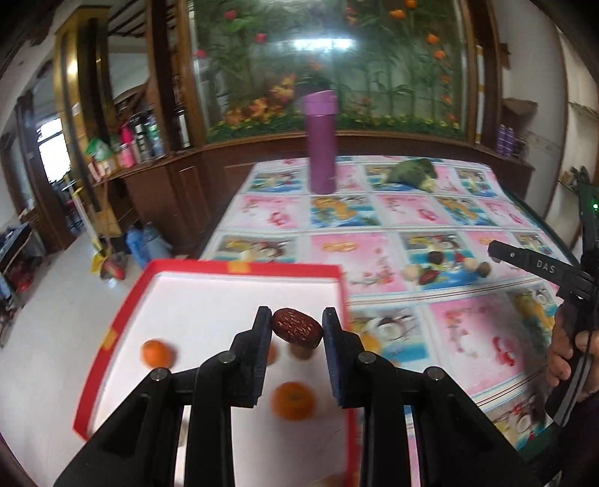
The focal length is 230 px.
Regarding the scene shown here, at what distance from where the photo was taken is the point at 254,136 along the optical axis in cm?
125.1

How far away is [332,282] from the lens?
283 mm

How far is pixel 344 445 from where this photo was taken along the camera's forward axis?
13.8cm

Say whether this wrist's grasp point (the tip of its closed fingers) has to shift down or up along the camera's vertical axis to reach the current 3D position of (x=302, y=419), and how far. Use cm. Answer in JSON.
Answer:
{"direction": "down", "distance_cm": 9.5}

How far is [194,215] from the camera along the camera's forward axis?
1.485 m

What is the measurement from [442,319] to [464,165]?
23.27 inches

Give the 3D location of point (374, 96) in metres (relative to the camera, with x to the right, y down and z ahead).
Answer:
(0.467, -0.952, 1.109)

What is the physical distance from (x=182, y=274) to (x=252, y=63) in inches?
52.98

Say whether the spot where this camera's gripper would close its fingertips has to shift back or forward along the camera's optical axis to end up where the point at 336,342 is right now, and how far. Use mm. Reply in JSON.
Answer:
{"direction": "back", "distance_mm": 41}

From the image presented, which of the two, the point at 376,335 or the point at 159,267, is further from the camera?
the point at 159,267

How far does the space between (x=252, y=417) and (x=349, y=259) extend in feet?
0.788

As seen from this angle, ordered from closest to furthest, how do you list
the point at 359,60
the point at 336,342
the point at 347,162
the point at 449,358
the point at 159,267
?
1. the point at 336,342
2. the point at 449,358
3. the point at 159,267
4. the point at 347,162
5. the point at 359,60

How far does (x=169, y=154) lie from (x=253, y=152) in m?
0.601

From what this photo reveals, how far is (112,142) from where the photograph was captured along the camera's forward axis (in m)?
1.294

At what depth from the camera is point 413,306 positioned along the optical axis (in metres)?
0.247

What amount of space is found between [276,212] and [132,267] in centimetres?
178.1

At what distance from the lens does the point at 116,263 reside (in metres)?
1.510

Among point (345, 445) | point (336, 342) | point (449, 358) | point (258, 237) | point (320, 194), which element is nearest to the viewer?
point (336, 342)

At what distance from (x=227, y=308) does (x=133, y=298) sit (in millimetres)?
131

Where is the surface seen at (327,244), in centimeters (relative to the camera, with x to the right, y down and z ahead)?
(4.7, -1.4, 35.5)

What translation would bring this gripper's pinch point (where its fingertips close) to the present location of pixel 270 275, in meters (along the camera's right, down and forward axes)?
(-0.033, -0.008, 0.155)

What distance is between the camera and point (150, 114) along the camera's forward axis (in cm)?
120.4

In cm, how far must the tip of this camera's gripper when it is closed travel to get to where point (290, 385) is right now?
7.7

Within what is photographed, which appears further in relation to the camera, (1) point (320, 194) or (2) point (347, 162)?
(2) point (347, 162)

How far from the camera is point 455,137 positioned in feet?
3.680

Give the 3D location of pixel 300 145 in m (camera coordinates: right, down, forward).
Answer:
(0.017, -0.627, 1.241)

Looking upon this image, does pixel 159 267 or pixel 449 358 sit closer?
pixel 449 358
